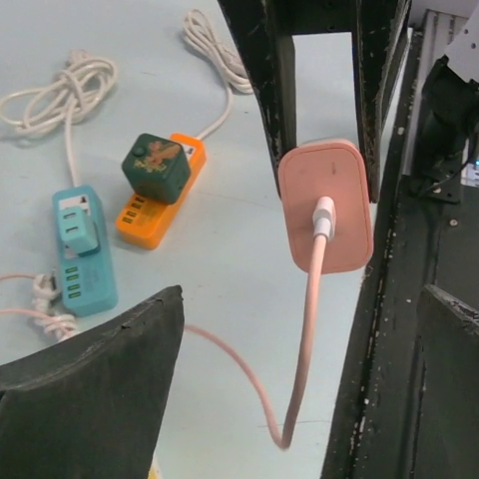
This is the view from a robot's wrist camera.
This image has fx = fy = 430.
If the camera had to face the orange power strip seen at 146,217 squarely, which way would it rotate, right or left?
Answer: left
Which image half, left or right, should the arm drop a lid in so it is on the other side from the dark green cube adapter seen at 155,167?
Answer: right
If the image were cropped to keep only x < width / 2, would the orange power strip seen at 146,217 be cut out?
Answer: no
